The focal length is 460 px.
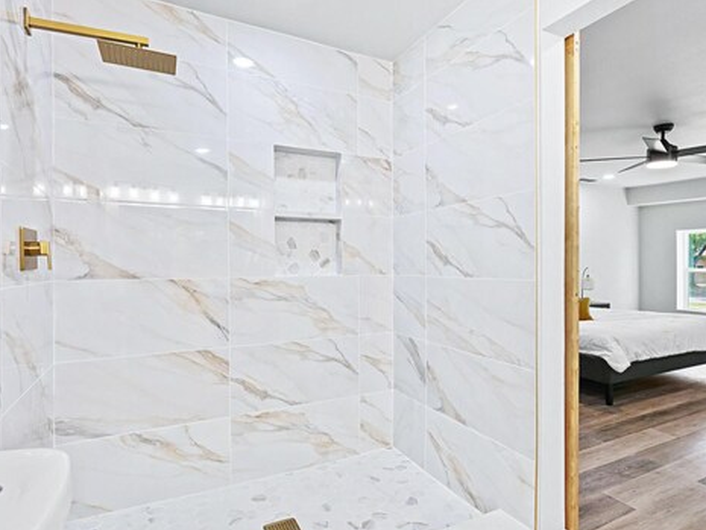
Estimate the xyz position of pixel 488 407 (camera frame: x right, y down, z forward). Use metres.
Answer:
(0.60, 0.63, 2.03)

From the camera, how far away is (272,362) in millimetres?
2445

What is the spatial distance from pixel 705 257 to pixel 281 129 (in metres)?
7.50

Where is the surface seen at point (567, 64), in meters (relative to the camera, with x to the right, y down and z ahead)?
(0.84, -0.79, 1.79)

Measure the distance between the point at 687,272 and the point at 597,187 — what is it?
196cm

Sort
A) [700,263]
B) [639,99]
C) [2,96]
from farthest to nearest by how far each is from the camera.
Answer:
[700,263], [639,99], [2,96]

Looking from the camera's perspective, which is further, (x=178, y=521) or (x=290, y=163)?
(x=290, y=163)

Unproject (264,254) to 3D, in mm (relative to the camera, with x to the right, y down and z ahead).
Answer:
(-453, -56, 2421)

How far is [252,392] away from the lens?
240 cm

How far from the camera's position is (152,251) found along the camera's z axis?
2202 millimetres

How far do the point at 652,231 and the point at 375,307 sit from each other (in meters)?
7.03

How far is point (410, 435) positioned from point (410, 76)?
79.2 inches

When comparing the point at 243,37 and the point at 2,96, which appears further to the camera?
the point at 243,37

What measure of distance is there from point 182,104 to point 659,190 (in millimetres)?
7611

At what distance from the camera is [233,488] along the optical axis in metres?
2.32

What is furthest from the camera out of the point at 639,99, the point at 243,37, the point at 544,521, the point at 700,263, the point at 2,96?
the point at 700,263

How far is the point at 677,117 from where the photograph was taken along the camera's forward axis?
12.7ft

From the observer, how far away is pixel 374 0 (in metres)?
2.15

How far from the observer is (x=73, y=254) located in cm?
206

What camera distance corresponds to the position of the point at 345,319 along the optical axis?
2.63m

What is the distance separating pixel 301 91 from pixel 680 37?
83.4 inches

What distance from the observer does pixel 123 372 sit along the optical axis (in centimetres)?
216

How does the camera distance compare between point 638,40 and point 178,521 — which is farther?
point 638,40
